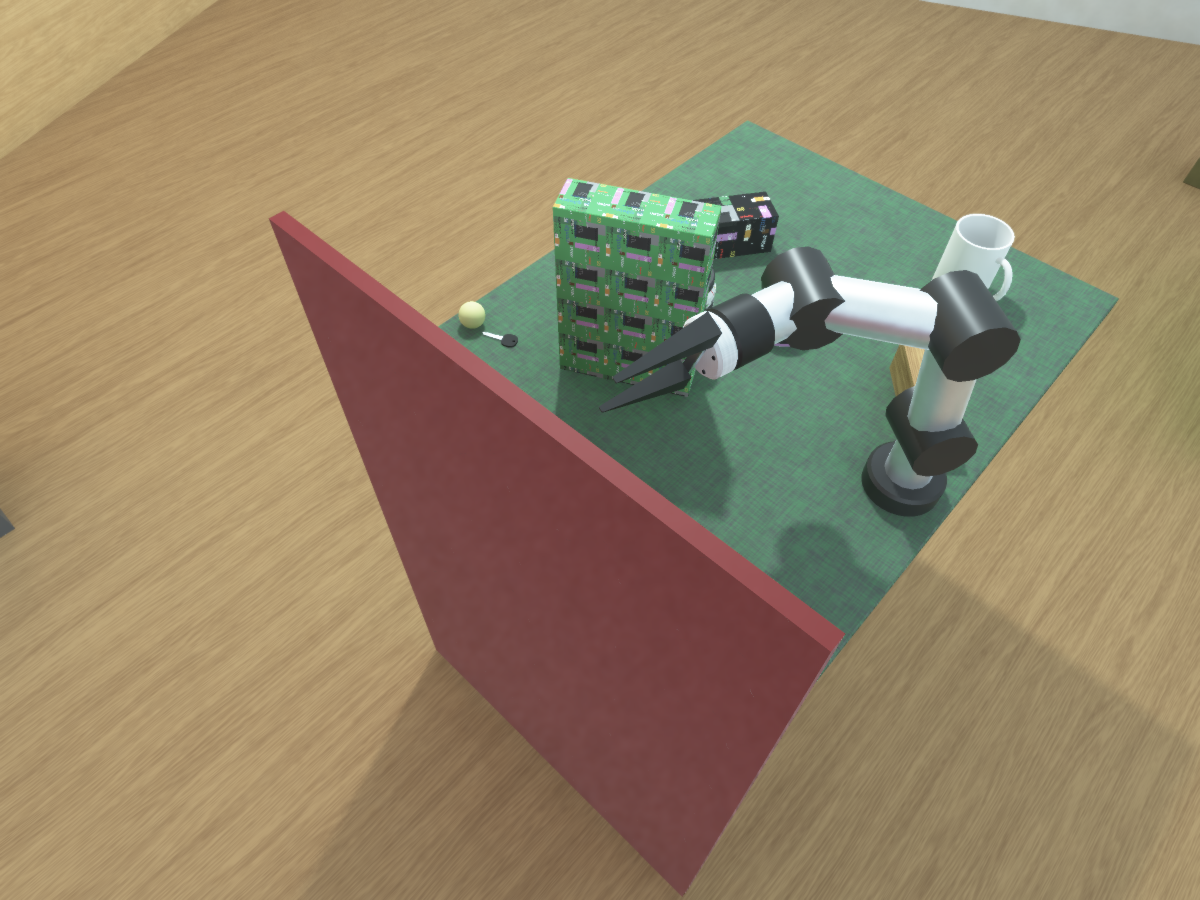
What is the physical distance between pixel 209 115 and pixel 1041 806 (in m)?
3.61

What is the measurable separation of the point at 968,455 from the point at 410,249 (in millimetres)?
2222

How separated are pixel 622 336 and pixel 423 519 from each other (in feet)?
1.40

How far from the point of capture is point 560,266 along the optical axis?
1.01 m

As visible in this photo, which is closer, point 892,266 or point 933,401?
point 933,401

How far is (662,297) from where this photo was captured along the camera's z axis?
100.3 centimetres

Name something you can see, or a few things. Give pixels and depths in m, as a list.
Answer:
- mug (977,256): 1.176 m
- key (504,339): 1.197 m

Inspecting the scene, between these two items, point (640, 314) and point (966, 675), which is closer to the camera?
point (640, 314)

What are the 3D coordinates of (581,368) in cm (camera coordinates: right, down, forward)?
(-2.7, -11.7, 115.2)

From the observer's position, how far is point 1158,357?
2.48 m

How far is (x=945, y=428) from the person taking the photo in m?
0.90

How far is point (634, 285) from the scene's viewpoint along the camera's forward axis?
1.00 metres

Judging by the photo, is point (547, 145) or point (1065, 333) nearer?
point (1065, 333)

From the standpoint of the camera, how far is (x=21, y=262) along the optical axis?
2.69 m

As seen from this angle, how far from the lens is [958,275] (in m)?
0.80

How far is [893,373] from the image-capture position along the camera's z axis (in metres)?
1.16

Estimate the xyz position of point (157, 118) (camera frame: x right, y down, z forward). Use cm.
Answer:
(-177.4, -132.9, 321.5)

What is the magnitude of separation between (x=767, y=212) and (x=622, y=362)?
380 mm
